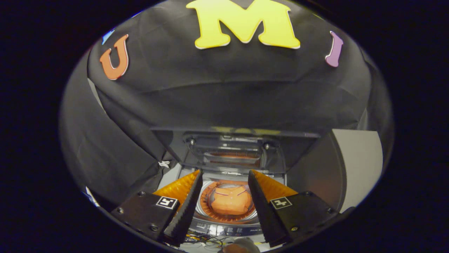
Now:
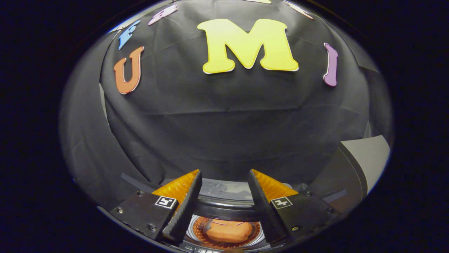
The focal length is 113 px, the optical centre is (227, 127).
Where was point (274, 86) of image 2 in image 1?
[271, 59]
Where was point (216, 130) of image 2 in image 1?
[214, 100]
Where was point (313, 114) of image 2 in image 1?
[308, 88]
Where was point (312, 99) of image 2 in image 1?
[309, 75]
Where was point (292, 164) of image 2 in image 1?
[286, 132]
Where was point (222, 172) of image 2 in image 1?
hidden
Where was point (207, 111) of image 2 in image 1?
[204, 83]
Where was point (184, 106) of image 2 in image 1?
[179, 81]
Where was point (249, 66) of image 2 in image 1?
[247, 41]
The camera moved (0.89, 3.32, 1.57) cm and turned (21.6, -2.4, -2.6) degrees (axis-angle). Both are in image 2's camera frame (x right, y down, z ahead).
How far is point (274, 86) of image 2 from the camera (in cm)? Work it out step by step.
Same point in image 1: (271, 59)
Lens distortion: too large to triangulate
Depth by eye ≈ 34.4 cm
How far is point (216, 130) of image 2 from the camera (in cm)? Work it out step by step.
Same point in image 1: (214, 100)
Lens distortion: too large to triangulate
Depth by eye ≈ 44.7 cm
